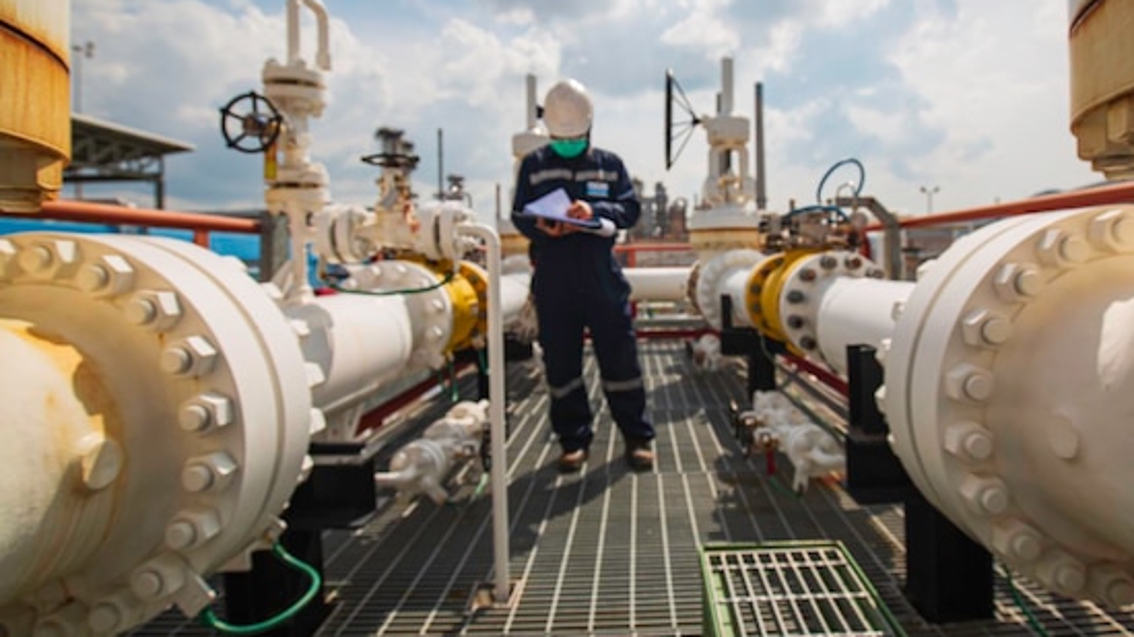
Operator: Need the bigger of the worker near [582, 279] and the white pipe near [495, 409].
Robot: the worker
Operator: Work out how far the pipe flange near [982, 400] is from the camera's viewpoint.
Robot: 1.63 meters
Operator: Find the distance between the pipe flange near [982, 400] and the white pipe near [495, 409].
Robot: 1.39 meters
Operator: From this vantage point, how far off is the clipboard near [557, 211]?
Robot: 3.16 meters
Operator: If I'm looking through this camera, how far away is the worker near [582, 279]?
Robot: 3.55 meters
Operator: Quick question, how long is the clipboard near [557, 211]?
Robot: 0.30 meters
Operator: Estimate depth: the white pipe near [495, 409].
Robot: 2.37 meters
